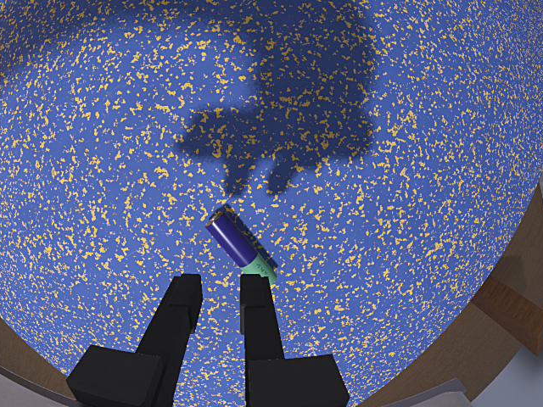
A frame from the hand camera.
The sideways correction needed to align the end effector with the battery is 0.7 cm to the right.
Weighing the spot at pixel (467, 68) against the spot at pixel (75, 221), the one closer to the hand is the spot at pixel (75, 221).
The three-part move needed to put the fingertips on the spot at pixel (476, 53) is 26.0 cm to the right, 18.5 cm up and 8.5 cm forward.
